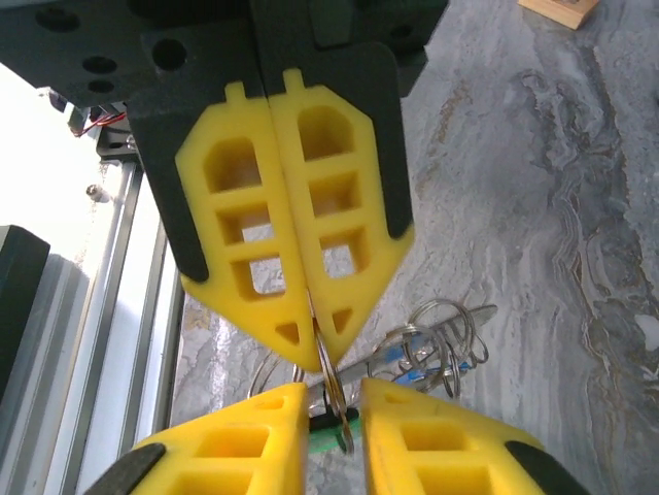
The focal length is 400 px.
1. Check which of point (x=119, y=229) and point (x=255, y=195) is farther from the camera.
point (x=119, y=229)
2. Do you think point (x=549, y=29) or point (x=449, y=189) is closer to the camera?
point (x=449, y=189)
3. From the viewpoint of this shot, is point (x=24, y=167) under 25 inches away? Reply YES or NO.
YES.
4. From point (x=449, y=189), how far is point (x=119, y=229)? In inches, please. Digits only.
9.6
5. Let me know the depth of point (x=143, y=187). In inches, please. Digits only.
12.4
6. Along the viewing direction, how far away is point (x=507, y=231)? In inches, please. Digits only.
10.8
